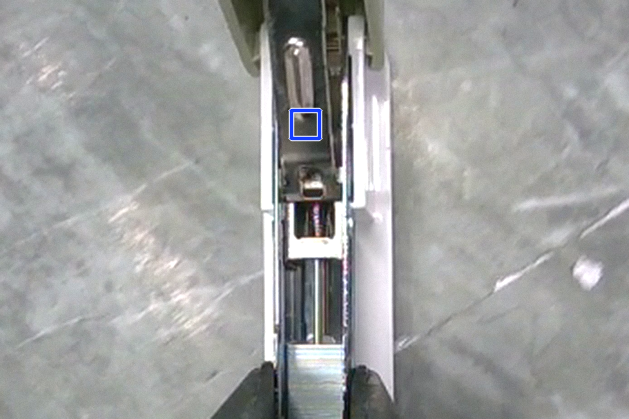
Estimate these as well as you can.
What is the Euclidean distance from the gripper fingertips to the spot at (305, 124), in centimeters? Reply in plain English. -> The gap from the gripper tips to the spot at (305, 124) is around 5.4 cm.
